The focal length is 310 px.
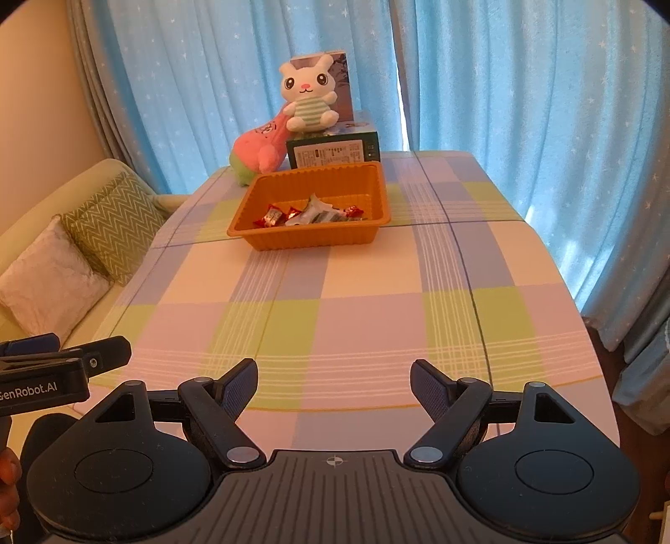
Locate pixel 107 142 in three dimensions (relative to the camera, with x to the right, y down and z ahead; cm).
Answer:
(-125.1, -81.0, 125.6)

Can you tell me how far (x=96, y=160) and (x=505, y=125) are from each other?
75.31 inches

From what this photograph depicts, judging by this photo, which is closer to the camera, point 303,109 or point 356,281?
point 356,281

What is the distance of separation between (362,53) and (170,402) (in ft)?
3.049

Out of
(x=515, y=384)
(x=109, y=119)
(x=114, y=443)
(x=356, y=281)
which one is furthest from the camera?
(x=109, y=119)

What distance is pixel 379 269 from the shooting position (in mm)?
482

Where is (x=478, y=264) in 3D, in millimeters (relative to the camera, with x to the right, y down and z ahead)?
(228, -39, 458)

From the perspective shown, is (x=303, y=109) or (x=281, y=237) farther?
(x=303, y=109)

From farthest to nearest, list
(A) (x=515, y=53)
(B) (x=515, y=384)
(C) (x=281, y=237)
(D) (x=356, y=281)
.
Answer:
1. (A) (x=515, y=53)
2. (C) (x=281, y=237)
3. (D) (x=356, y=281)
4. (B) (x=515, y=384)

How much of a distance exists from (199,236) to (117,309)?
0.237 m

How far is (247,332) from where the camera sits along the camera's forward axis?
1.385ft

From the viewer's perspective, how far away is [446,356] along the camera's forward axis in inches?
13.88

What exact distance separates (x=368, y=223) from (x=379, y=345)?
0.192 metres

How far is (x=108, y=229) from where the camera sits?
103.5cm

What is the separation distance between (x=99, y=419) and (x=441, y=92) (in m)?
1.018

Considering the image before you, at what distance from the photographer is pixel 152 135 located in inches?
46.72

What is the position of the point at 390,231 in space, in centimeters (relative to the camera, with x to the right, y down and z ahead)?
(10.2, -10.4, 54.9)

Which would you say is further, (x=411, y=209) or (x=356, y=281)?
(x=411, y=209)

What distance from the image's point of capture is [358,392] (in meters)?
0.337

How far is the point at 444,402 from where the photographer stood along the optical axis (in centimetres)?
9.4

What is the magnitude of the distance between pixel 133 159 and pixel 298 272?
55.69 inches

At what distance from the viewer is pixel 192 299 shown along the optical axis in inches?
19.14

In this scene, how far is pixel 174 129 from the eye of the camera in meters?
1.148
